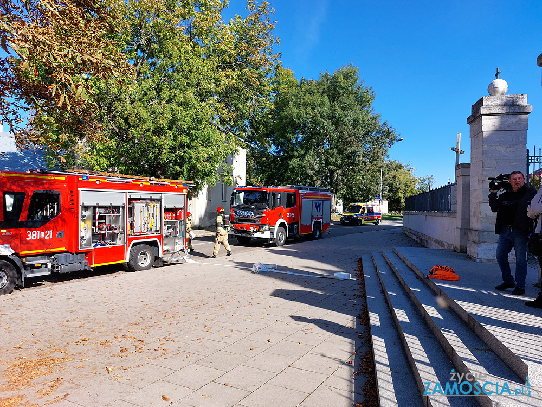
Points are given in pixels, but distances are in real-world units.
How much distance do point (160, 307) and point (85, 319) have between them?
1.26 metres

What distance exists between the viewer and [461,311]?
4.71 m

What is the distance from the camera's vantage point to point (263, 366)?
4387 millimetres

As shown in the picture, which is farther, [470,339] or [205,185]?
[205,185]

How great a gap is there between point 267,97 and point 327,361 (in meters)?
26.2

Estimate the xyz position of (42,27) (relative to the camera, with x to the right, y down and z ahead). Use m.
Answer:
(-4.10, -3.15, 6.73)

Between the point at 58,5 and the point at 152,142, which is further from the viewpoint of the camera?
the point at 152,142

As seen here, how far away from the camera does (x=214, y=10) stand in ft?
69.5

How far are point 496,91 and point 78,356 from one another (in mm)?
9507

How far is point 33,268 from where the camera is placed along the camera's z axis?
8.52m

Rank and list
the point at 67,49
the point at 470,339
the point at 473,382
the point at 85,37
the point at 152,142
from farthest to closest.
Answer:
the point at 152,142 > the point at 85,37 > the point at 67,49 > the point at 470,339 > the point at 473,382

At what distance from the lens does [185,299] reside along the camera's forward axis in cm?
763

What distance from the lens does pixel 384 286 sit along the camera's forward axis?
7.84 metres

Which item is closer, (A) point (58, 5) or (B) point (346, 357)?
(B) point (346, 357)

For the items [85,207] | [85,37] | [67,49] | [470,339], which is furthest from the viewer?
[85,207]

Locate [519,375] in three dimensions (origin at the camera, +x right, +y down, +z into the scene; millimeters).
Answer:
(2048, 1414, 3096)

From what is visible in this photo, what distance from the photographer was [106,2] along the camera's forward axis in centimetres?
1475

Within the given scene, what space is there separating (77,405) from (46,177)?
6792 millimetres

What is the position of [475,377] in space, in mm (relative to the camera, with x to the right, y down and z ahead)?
(1678, 1428, 3088)

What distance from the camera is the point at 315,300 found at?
7.66m

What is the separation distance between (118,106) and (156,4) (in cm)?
582

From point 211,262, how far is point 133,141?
25.4 ft

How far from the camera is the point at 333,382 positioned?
400 centimetres
